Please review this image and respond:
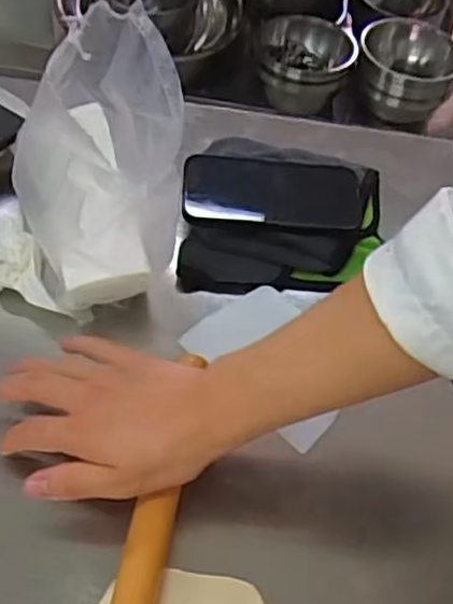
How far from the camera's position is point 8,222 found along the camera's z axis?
22.17 inches

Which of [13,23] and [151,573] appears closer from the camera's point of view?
[151,573]

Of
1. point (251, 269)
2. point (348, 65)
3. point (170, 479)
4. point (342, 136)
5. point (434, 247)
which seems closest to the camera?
point (434, 247)

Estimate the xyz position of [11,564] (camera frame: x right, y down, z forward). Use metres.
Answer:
(-0.136, 0.167, 0.452)

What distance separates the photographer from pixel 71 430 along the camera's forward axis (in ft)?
1.427

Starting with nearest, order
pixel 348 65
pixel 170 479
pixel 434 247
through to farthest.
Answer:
pixel 434 247
pixel 170 479
pixel 348 65

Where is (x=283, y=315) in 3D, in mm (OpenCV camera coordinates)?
(47, 11, 576)

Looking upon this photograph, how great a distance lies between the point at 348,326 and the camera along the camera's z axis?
1.227ft

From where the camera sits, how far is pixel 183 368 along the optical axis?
18.24 inches

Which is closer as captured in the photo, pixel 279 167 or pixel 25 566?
pixel 25 566

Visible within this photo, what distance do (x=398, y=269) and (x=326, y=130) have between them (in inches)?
14.72

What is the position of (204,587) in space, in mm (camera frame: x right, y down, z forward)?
(-13, 179, 443)

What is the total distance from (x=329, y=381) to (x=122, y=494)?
0.480 ft

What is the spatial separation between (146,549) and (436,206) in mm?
266

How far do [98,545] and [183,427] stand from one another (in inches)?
4.28

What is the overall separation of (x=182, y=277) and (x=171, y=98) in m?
0.142

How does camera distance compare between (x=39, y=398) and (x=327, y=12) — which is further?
(x=327, y=12)

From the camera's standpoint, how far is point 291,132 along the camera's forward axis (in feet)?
2.255

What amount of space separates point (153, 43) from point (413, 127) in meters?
1.160

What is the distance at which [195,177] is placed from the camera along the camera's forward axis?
0.592 metres

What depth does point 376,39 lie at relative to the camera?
1537 millimetres

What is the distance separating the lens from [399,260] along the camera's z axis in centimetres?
35.7

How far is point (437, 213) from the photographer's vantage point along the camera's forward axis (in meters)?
0.346
